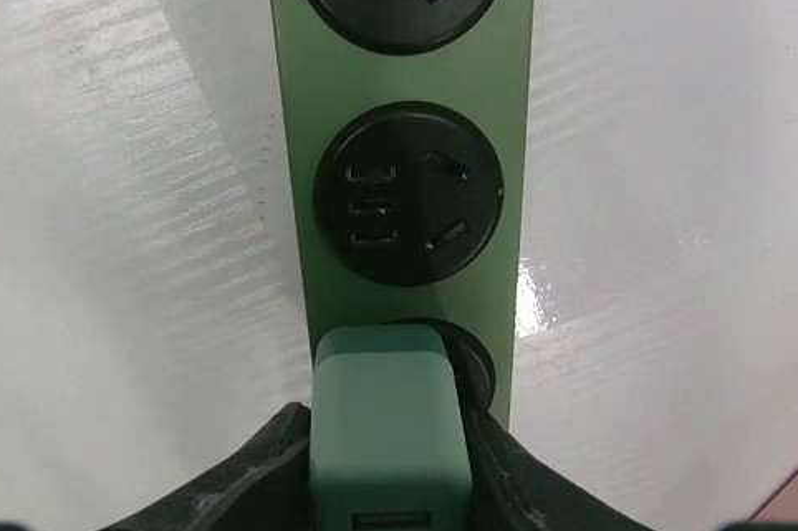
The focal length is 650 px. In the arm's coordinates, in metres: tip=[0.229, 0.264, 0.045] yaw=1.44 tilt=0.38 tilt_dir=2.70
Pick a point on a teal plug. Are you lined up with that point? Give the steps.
Teal plug: pixel (388, 447)
Spot straight below the gripper: (385, 412)
Gap right in the picture ≈ -0.004 m
Gap up in the picture ≈ 0.022 m (measured parallel to the ground, though from here the point appears below the landing spot)
Picture right, in the arm's axes = (cos(yaw), sin(yaw)) = (cos(1.44), sin(1.44)) = (0.130, 0.991)
Picture up, in the arm's axes = (-sin(yaw), cos(yaw)) = (-0.991, 0.130)
Move = gap right * picture right + gap up * picture up = -0.004 * (0.130, 0.991) + 0.022 * (-0.991, 0.130) = (-0.022, -0.001) m
New position = tip + move = (0.229, 0.264) + (-0.022, -0.001) = (0.207, 0.263) m
Distance to move = sqrt((-0.022)^2 + (-0.001)^2) = 0.022 m
Lined up (within 0.02 m)? 0.022 >= 0.02, so no
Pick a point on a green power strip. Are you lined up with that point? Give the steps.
Green power strip: pixel (331, 80)
Spot straight below the gripper: (385, 412)
Gap right in the picture ≈ -0.010 m
Gap up in the picture ≈ 0.072 m
Picture right, in the arm's axes = (cos(yaw), sin(yaw)) = (cos(1.44), sin(1.44)) = (0.130, 0.991)
Picture up, in the arm's axes = (-sin(yaw), cos(yaw)) = (-0.991, 0.130)
Move = gap right * picture right + gap up * picture up = -0.010 * (0.130, 0.991) + 0.072 * (-0.991, 0.130) = (-0.073, -0.001) m
New position = tip + move = (0.229, 0.264) + (-0.073, -0.001) = (0.156, 0.263) m
Distance to move = sqrt((-0.073)^2 + (-0.001)^2) = 0.073 m
Lined up (within 0.02 m)? 0.073 >= 0.02, so no
